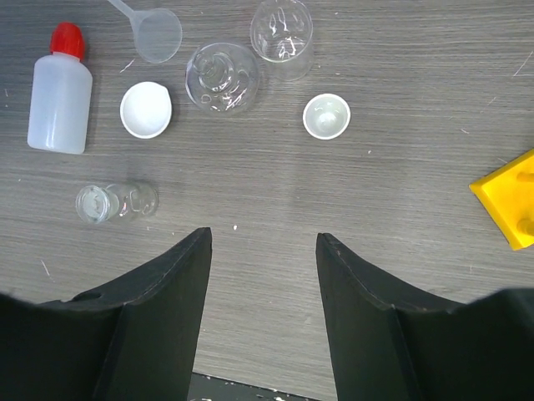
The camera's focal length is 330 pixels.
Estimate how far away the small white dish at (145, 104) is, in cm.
37.7
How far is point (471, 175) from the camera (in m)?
0.332
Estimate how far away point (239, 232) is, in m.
0.385
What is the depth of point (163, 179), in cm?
40.0
